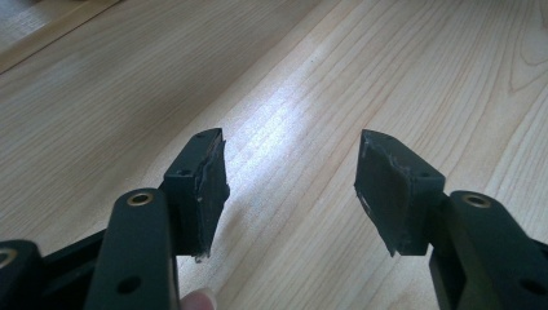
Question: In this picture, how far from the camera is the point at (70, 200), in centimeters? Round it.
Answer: about 13 centimeters

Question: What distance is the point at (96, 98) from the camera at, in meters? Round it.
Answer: about 0.15 meters

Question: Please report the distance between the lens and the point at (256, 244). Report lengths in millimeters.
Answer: about 125 millimeters

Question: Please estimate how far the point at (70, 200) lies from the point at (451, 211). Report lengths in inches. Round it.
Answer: about 6 inches

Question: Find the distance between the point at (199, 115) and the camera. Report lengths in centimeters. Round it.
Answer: about 15 centimeters

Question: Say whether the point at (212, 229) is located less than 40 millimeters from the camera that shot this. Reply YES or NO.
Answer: NO

